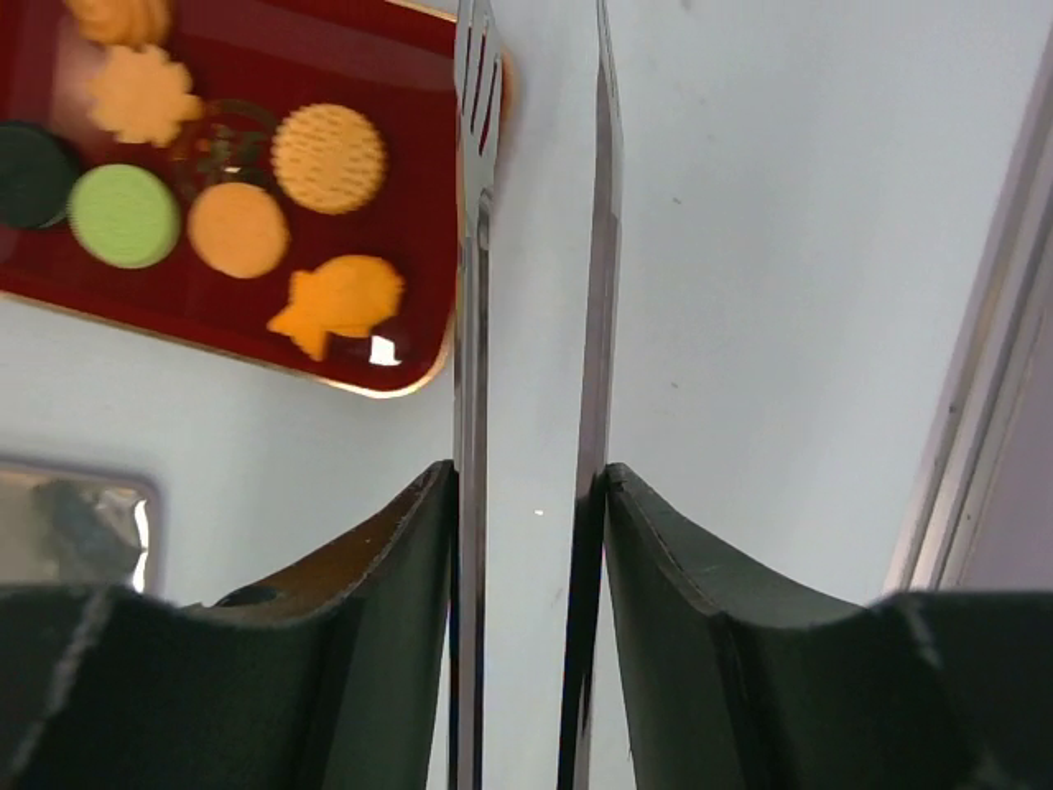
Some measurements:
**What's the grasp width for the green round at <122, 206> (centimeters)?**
4.8cm.

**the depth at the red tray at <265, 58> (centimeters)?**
28.6cm.

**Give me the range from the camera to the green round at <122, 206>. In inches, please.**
11.1in.

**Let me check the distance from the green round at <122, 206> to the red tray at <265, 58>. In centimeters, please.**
9.2cm.

